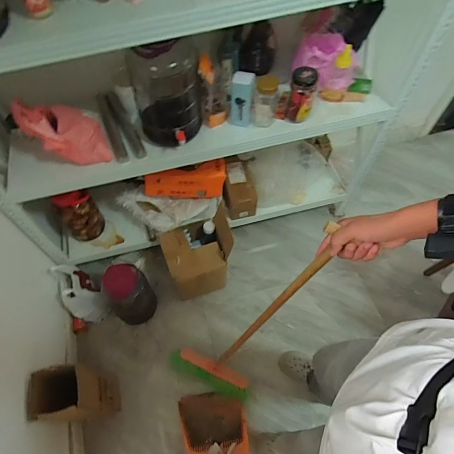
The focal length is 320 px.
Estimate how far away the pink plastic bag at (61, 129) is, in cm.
100.4
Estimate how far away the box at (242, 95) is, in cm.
106.6
